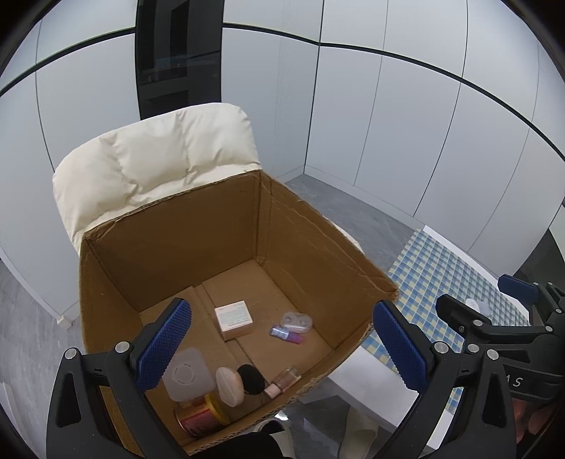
Input: What depth does the camera see the small purple bottle at (287, 334) at in cm? Roughly is fine.
Output: 35
Input: delta depth the cream armchair at (155, 166) vs the small white-topped carton at (234, 319) in cm? Roughly is fine.
Output: 9
Input: closer one? the spot at (162, 341) / the powder puff at (230, 387)
Output: spot at (162, 341)
Input: Estimate the distance from the camera to the spot at (374, 163). Report lengths in cm. Roughly is fine.
Output: 124
Input: What distance is the open cardboard box at (311, 244) from the camera at in cm? Roughly is fine.
Output: 31
Input: Please estimate how far the open cardboard box at (311, 244) lies from the small purple bottle at (287, 334). Report lengths in cm. Roughly is fine.
Output: 16
